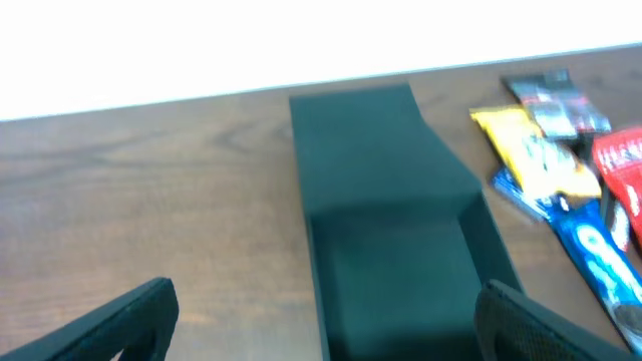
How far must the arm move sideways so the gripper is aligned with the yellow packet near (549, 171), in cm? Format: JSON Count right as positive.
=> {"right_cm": 28.7}
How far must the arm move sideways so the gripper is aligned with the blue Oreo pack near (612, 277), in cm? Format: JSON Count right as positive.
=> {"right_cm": 31.5}
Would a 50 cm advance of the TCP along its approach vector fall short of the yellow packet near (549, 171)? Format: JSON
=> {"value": false}
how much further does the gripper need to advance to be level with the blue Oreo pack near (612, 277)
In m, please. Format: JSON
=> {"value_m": 0.199}
